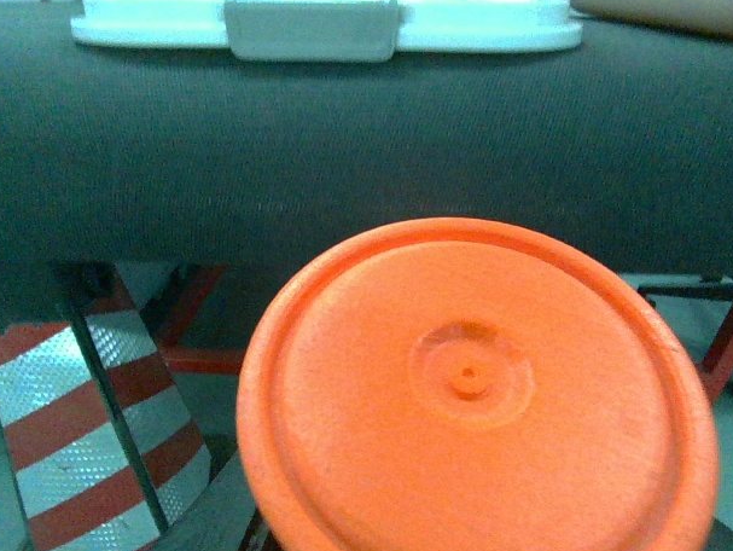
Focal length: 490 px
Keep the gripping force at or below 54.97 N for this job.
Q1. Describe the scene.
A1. A round, bright orange object with a raised rim and a small dimple near its middle fills much of the foreground. Behind it is a wide, dark, ribbed surface with a pale item resting at the top. Red and white striped material is visible at the lower left.

Q2. I'd like the distance from the camera to pixel (338,303). (in centimetres) Roughly is fine. Just the number.
A2. 6

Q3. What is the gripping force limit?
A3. 54.97 N

Q4. Which one's nearer, pixel (364,409) or pixel (531,143)?
A4. pixel (364,409)

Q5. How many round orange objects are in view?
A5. There is one round orange object in view.

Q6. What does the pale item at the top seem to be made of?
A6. It seems to be made of plastic.

Q7. Is the point at (473,389) nearer to the point the photo was taken from than pixel (359,93)? Answer yes or no.
A7. yes

Q8. Find the real distance, not the image one, between the point at (473,389) and pixel (531,143). (in centimetres) Roughly is fine. Just the number.
A8. 13

